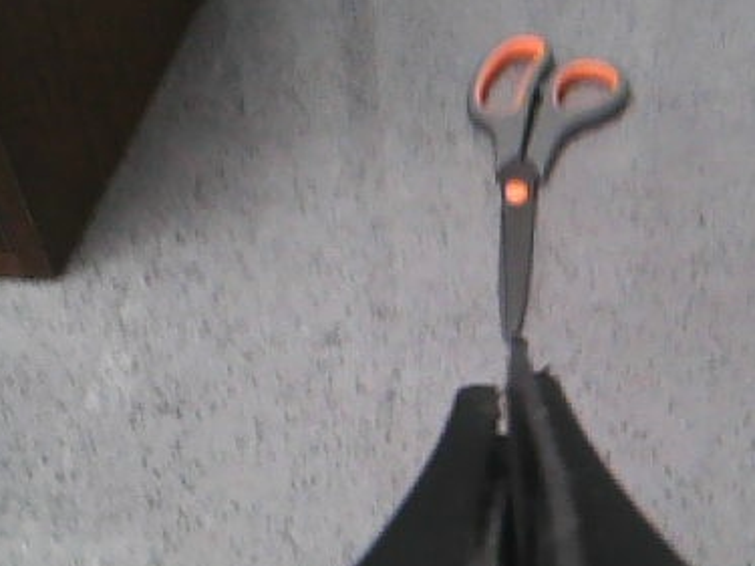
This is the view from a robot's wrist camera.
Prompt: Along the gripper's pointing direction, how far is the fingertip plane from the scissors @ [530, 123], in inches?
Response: Looks like 14.0 inches.

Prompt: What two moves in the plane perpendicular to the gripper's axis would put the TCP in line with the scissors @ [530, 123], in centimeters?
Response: It's 1.1 centimeters to the right and 6.7 centimeters down in the gripper's frame.

